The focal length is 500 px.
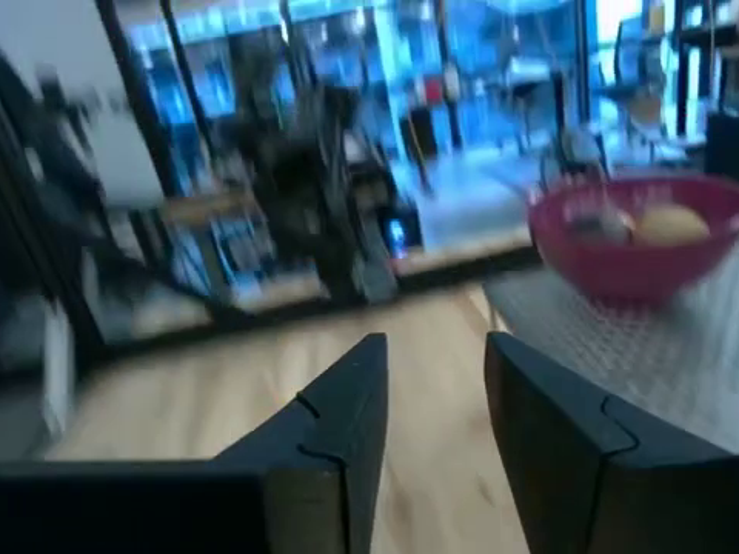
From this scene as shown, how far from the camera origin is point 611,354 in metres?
0.32

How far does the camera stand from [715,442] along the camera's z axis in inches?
9.25

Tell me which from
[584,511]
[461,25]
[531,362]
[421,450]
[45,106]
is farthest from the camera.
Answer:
[461,25]

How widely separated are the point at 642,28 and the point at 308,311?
3913mm

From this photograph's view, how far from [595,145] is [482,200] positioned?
0.93m

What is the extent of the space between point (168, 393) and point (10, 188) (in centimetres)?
32.0

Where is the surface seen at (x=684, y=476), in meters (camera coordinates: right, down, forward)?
(0.029, 0.018, 0.044)

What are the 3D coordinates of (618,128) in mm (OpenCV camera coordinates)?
(1908, -1139, 3691)

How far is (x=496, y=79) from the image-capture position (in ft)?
11.96

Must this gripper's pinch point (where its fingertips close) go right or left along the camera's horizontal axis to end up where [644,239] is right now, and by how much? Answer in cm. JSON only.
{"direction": "right", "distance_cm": 18.0}

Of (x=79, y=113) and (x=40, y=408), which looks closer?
(x=40, y=408)

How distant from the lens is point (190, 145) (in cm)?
288.0

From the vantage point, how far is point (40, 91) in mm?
2491

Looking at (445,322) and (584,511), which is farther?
(445,322)

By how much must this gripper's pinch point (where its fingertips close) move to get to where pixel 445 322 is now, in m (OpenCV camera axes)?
(0.088, 0.043, 0.567)

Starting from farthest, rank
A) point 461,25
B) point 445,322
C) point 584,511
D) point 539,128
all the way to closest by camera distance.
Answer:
point 539,128 > point 461,25 > point 445,322 > point 584,511

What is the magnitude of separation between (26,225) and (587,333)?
0.68 metres

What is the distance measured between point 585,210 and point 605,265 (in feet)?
0.32

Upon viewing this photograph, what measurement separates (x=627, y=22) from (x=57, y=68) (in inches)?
143.39

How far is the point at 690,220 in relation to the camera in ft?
1.10

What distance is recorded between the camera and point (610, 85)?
364.7 centimetres

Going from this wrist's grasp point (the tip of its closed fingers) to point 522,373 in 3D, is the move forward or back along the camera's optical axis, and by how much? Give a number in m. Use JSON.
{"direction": "back", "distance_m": 0.026}

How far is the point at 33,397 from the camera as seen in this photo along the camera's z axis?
2.340 ft

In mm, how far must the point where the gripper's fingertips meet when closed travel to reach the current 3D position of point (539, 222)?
304

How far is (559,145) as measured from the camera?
11.891 ft

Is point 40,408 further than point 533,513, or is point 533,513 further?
point 40,408

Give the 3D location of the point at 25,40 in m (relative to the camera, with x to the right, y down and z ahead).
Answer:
(-1.624, -1.120, 2.432)
